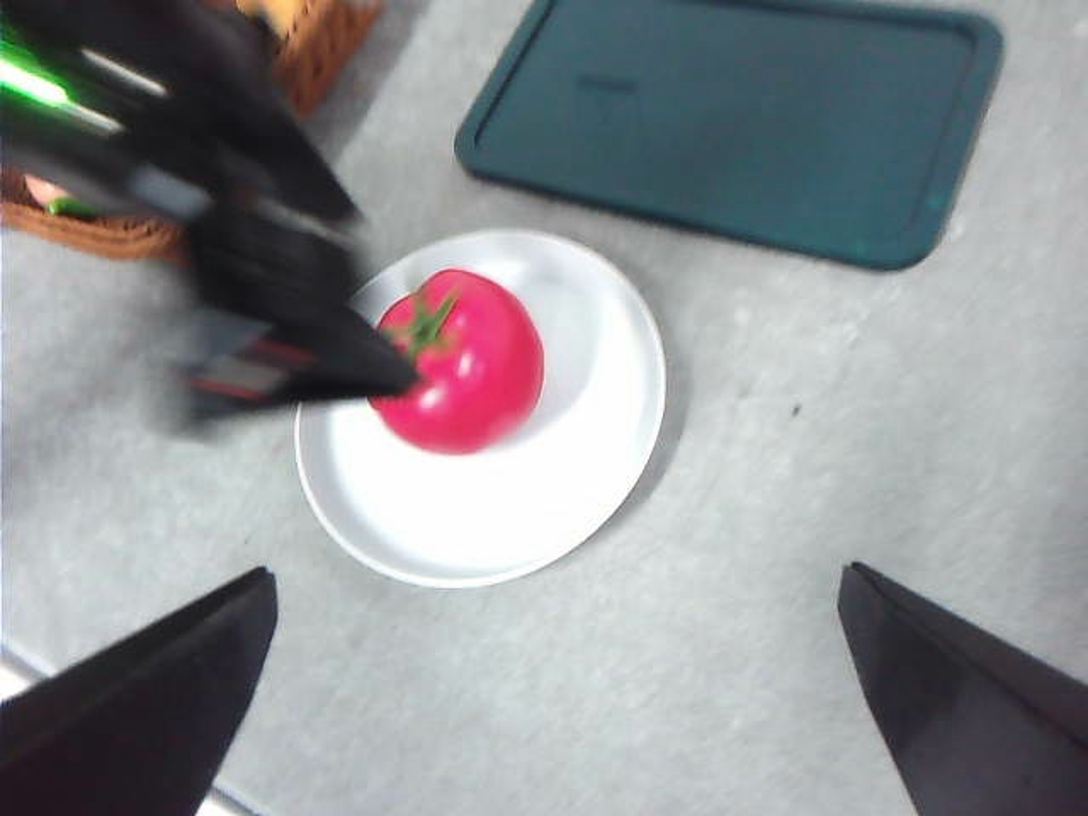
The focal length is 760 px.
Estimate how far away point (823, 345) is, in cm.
35.6
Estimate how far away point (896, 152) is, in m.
0.380
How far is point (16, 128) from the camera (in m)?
0.164
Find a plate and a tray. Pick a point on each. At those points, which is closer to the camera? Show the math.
Plate: at (595, 442), depth: about 35.8 cm
Tray: at (748, 119), depth: about 41.0 cm
Depths: 35.8 < 41.0
Closer: plate
